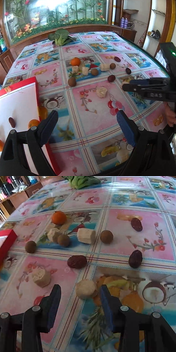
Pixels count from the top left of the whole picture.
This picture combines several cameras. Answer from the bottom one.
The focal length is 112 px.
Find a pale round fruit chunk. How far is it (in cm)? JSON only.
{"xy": [86, 289], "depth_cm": 12.7}
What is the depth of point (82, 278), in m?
0.152
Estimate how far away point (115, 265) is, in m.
0.149
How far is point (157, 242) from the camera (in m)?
0.150
